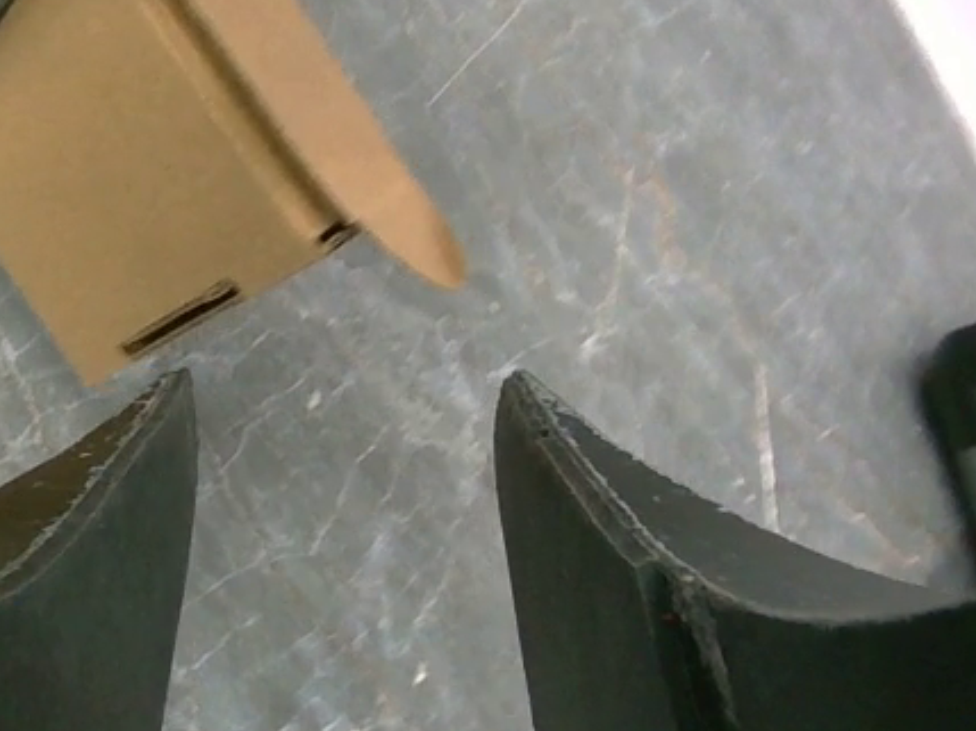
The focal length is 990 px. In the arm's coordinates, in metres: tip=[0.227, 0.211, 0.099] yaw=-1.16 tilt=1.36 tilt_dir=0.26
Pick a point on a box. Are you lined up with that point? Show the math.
Box: pixel (149, 135)
Spot straight below the gripper: (119, 497)
Error right in the picture ≈ -0.033 m, after correcting for the viewing angle (in raw pixels, the point is right of the landing spot)
Error up in the picture ≈ 0.036 m
Picture right, in the arm's axes = (cos(yaw), sin(yaw)) = (cos(-1.16), sin(-1.16)) = (0.399, -0.917)
Picture up, in the arm's axes = (-sin(yaw), cos(yaw)) = (0.917, 0.399)
Move = error right × picture right + error up × picture up = -0.033 × (0.399, -0.917) + 0.036 × (0.917, 0.399) = (0.020, 0.045) m
Target = tip + move = (0.227, 0.211) + (0.020, 0.045) = (0.247, 0.256) m
Length of the move = √(0.020² + 0.045²) = 0.049 m
Lined up (within 0.02 m)? 0.049 ≥ 0.02, so no
